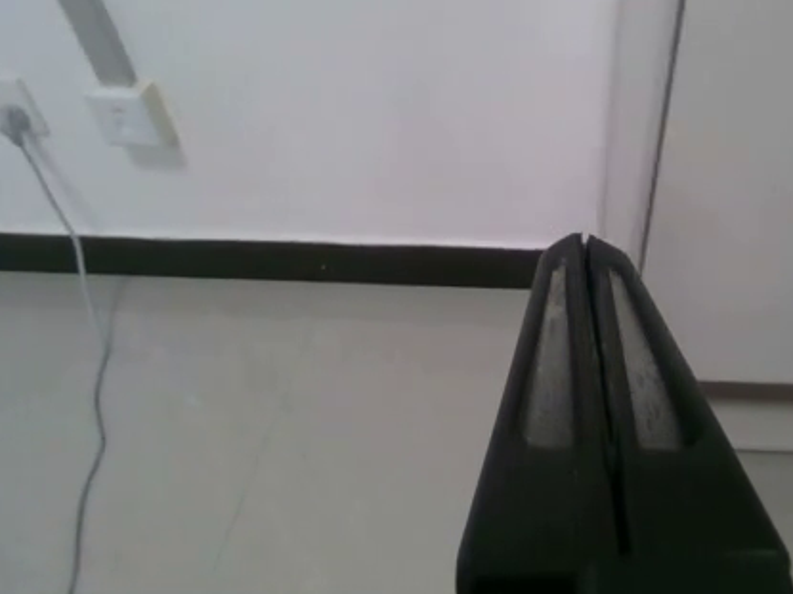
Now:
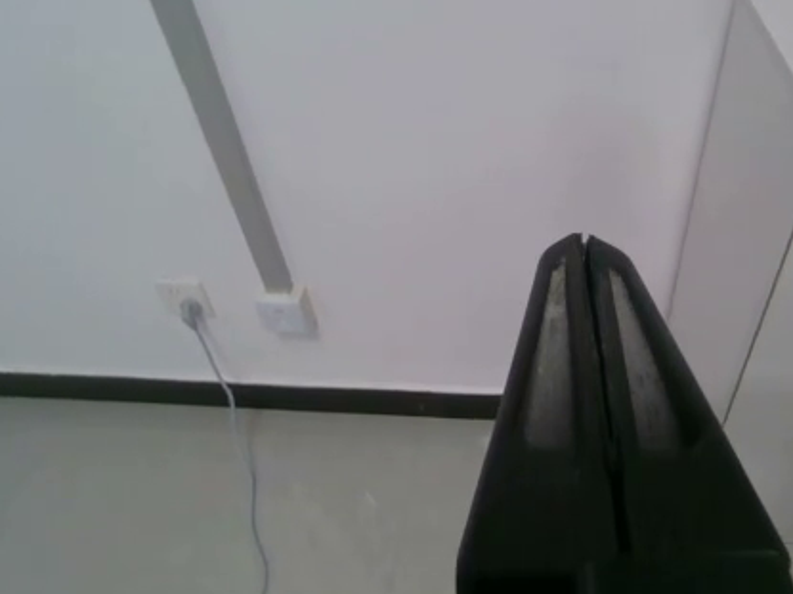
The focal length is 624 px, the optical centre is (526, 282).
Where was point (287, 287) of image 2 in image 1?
[128, 79]
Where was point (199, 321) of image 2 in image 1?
[28, 139]
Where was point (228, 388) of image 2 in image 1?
[79, 244]
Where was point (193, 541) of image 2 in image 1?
[13, 416]
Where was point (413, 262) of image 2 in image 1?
[279, 33]
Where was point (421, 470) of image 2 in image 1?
[311, 338]
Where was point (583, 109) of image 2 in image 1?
out of view
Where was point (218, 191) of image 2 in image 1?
out of view
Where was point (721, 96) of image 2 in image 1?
out of view
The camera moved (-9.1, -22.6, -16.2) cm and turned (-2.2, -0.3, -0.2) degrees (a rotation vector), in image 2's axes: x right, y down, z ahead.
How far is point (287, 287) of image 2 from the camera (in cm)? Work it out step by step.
Same point in image 1: (128, 79)
Lens distortion: small
With the camera's turn undone = (128, 79) rotated by (2.2, 0.3, 0.2) degrees = (128, 51)
Parallax in y = 51 - 287 = -236 px
Pixels from centre = 51 - 282 = -231 px
Depth = (focal length * move down - pixels from centre * move ahead) / parallax = (624 * (-22.6) - (-231) * (-16.2)) / (-236) = (-14102.4 - 3742.2) / (-236) = -17844.6 / (-236) = 75.6 cm
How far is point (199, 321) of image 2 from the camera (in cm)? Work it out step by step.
Same point in image 1: (28, 139)
Lens distortion: small
With the camera's turn undone = (28, 139) rotated by (2.2, 0.3, 0.2) degrees = (29, 112)
Parallax in y = 112 - 321 = -209 px
Pixels from centre = 112 - 282 = -170 px
Depth = (focal length * move down - pixels from centre * move ahead) / parallax = (624 * (-22.6) - (-170) * (-16.2)) / (-209) = (-14102.4 - 2754) / (-209) = -16856.4 / (-209) = 80.7 cm
